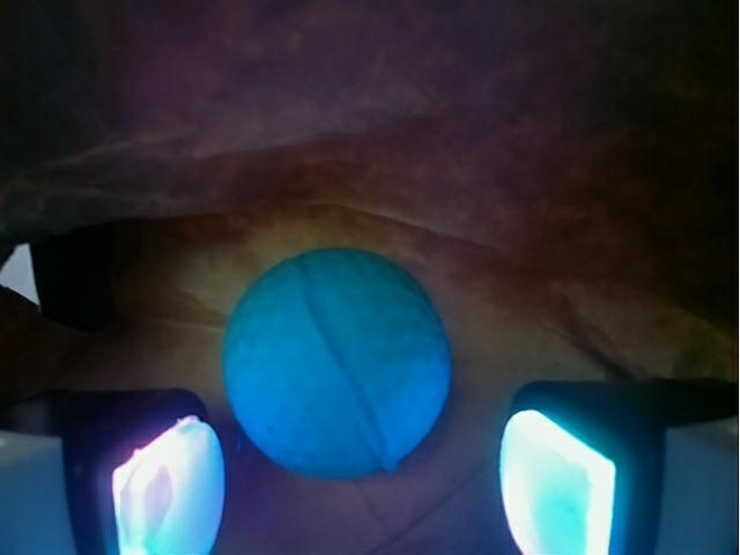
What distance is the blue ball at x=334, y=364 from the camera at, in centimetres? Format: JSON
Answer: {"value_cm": 5.5}
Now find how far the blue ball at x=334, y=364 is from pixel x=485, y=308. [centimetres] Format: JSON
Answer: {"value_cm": 4.7}
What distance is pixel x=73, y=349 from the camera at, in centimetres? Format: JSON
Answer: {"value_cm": 8.7}
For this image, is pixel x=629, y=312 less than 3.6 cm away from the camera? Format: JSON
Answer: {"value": false}
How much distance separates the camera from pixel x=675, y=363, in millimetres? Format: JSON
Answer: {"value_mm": 72}
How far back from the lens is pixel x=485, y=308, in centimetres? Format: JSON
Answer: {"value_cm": 8.8}
